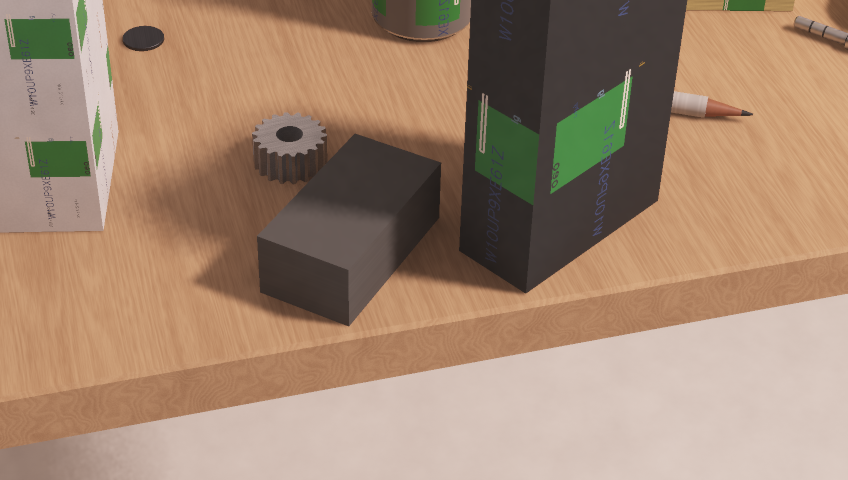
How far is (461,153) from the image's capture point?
0.770 metres

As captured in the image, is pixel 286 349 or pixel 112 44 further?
pixel 112 44

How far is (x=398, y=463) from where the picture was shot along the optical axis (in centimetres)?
177.2

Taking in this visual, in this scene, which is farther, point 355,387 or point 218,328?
point 355,387

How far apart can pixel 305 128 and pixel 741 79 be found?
0.739 feet

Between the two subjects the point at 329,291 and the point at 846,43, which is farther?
the point at 846,43

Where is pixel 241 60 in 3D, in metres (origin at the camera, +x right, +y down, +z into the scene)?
(-0.092, -0.090, 0.825)

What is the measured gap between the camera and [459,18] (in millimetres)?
836

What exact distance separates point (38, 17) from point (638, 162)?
25.9 centimetres

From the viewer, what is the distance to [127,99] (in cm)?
79.7

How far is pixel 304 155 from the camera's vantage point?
2.431 feet

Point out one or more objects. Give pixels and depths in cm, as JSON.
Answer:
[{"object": "coin", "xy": [143, 38], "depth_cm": 83.4}]

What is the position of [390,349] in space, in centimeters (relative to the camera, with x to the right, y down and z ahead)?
(-1.4, 4.6, 68.5)

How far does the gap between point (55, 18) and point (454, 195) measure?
198 mm

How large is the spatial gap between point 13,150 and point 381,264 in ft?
0.530

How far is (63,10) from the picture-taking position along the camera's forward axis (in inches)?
25.47

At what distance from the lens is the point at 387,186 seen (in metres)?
0.700

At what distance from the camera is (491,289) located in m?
0.698
